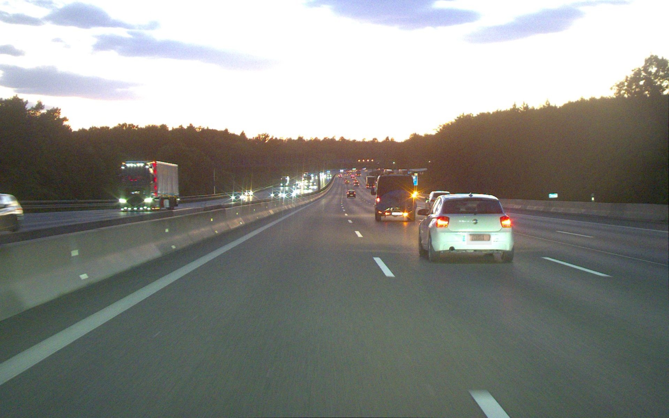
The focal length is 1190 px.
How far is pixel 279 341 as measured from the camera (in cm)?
1191

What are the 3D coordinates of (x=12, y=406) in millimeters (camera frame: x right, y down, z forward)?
(-2209, 1387, 8255)

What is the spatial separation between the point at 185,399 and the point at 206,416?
0.65 m

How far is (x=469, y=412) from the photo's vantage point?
26.8 ft

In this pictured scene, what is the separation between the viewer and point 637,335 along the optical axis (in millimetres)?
12462

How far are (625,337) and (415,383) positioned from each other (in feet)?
12.8

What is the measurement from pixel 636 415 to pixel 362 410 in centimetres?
187

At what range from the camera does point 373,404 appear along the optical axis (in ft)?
28.0

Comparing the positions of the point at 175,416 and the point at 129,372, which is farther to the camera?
the point at 129,372

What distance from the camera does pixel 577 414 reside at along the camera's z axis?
813cm

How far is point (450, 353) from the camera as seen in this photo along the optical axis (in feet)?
36.2

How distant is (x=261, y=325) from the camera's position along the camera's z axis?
1318cm

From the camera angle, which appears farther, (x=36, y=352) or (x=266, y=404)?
(x=36, y=352)

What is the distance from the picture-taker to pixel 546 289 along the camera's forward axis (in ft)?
59.7

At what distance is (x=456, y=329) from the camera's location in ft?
42.6

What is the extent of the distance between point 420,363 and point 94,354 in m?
2.97

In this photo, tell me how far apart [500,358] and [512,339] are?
57.5 inches

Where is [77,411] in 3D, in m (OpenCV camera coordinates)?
(-1.74, 1.40, 8.16)

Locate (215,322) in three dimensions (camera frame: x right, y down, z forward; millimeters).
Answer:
(-1320, 1322, 13547)

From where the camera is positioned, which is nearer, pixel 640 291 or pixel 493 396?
pixel 493 396

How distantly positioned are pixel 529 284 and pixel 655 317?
4.93 metres

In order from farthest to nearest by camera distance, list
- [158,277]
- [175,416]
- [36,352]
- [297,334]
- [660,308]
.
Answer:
[158,277] → [660,308] → [297,334] → [36,352] → [175,416]

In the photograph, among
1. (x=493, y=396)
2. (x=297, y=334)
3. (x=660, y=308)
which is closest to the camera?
(x=493, y=396)
